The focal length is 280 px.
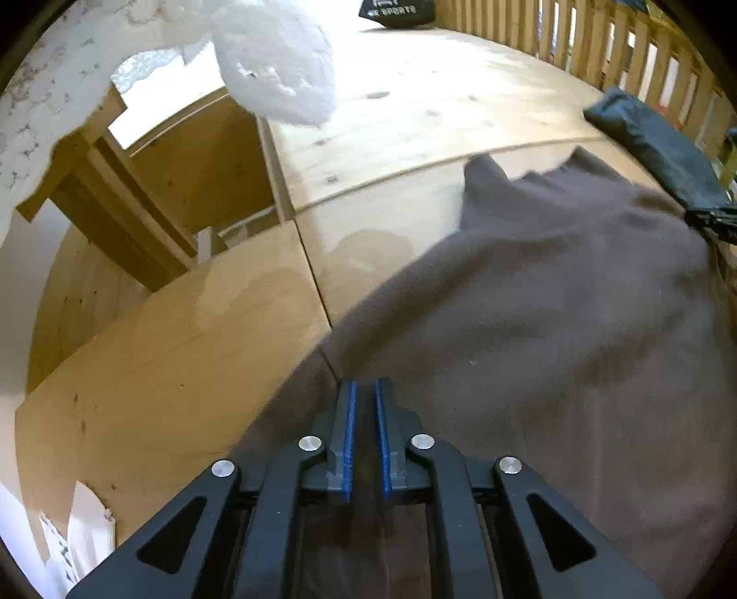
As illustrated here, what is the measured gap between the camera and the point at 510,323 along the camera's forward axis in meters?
0.160

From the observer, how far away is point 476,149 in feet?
0.922
